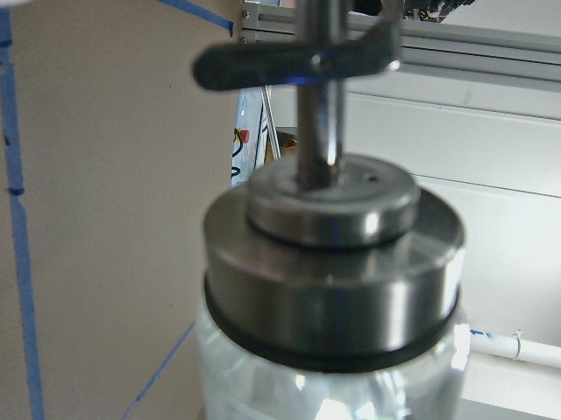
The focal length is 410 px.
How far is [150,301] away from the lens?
1.389ft

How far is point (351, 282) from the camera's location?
7.87 inches

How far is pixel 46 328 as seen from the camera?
0.891ft

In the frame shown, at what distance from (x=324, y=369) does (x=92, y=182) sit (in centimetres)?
20.6

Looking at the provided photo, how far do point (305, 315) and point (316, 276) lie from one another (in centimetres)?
2.0

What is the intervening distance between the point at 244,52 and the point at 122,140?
0.190 m

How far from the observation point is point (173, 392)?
1.804 feet

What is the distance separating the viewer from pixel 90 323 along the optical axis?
0.322m

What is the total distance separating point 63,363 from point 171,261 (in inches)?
6.91

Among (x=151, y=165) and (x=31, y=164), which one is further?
(x=151, y=165)

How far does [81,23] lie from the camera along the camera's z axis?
0.254 metres

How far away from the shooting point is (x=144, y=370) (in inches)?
17.31

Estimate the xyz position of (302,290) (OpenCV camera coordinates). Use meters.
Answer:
(0.010, 0.040, 0.199)

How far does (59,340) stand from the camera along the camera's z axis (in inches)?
11.27

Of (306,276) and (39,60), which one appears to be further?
(39,60)

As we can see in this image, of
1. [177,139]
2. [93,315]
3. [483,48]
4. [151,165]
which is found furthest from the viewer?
[483,48]

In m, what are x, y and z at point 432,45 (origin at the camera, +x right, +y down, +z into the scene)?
(0.184, -0.199, 0.494)

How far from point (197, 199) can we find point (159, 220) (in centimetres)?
9.8

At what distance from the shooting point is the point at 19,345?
0.249 m

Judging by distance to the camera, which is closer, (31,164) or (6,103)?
(6,103)

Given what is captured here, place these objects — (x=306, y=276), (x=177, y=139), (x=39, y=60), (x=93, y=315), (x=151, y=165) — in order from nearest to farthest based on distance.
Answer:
(x=306, y=276), (x=39, y=60), (x=93, y=315), (x=151, y=165), (x=177, y=139)

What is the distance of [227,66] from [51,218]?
0.167 metres

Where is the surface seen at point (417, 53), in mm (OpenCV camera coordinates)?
(168, -192, 500)
